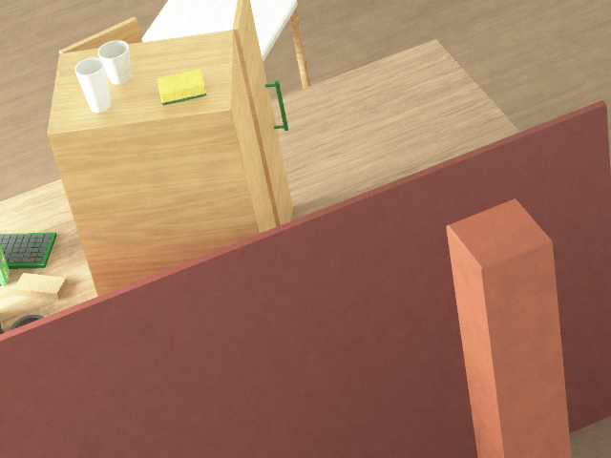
Query: Tell me the distance from the viewpoint to the sponge at (x=181, y=87). (Unit: centimeters)
Result: 393 cm
Query: Depth to the spot at pixel (x=3, y=193), please. (Unit: centimeters)
Result: 607 cm
Query: Can you tell how far the box at (x=40, y=286) is from the camera? (Unit: centimeters)
Result: 461 cm
